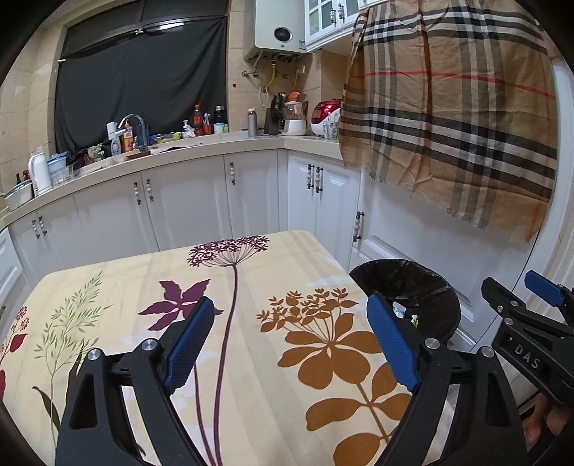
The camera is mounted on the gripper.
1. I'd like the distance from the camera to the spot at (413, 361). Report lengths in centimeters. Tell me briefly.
The distance between the lens and the spot at (413, 361) is 6.4cm.
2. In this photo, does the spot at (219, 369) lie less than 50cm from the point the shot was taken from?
yes
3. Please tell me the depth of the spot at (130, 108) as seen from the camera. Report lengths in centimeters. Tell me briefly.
The spot at (130, 108) is at a depth of 105.3cm.
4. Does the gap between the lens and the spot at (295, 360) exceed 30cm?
no
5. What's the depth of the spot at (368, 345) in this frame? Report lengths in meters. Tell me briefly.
From the lens, the spot at (368, 345) is about 0.232m away.
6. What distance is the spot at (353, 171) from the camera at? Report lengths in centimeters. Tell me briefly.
From the viewpoint of this photo, the spot at (353, 171) is 72.5cm away.
